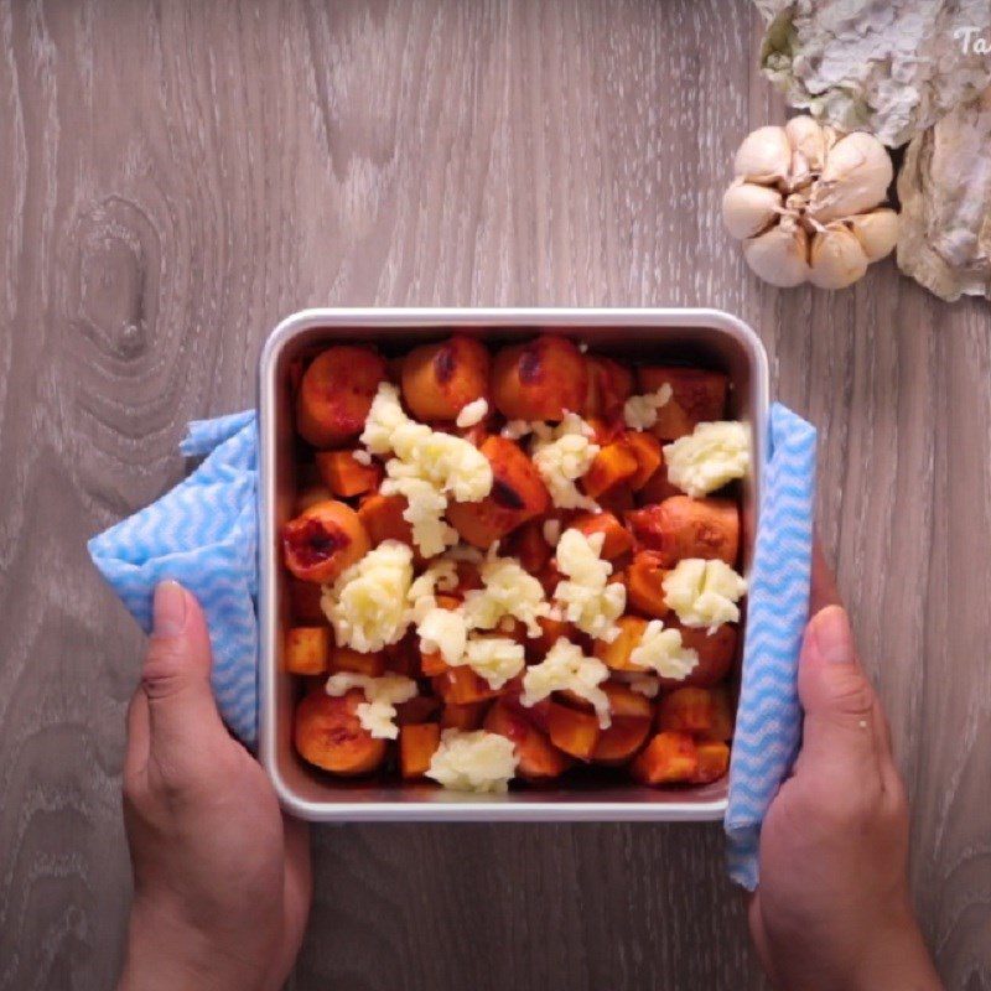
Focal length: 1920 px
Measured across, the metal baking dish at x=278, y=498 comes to 21 cm.
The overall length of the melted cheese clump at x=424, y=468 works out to 7 cm.
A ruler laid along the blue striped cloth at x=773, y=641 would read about 18 cm.
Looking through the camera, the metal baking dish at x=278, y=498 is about 76 cm away.
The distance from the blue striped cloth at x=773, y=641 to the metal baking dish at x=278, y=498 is 20 cm.
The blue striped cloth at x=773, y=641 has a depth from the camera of 75 cm.
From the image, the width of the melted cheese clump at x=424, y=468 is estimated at 4 cm.
